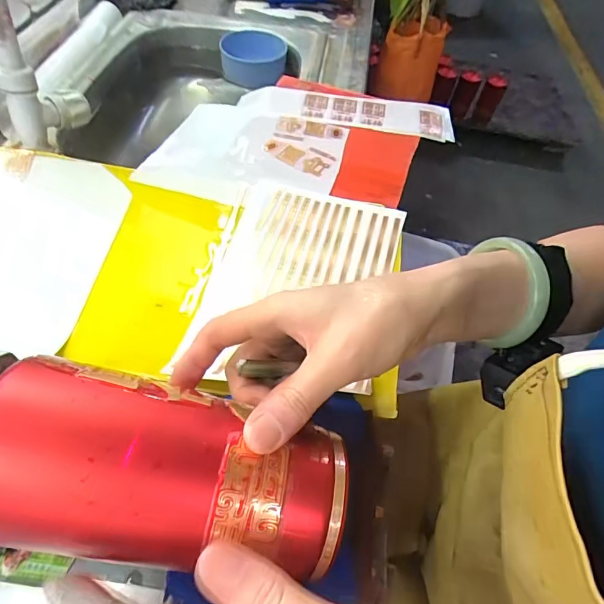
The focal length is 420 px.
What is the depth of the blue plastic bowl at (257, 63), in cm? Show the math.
Endpoints: (220, 57), (286, 57)
Physical size ≈ 11.4 cm
Size in the image = 286 − 220 = 66 px
Depth = focal length × physical size / size in the image = 420 × 11.4 / 66 = 72.5 cm
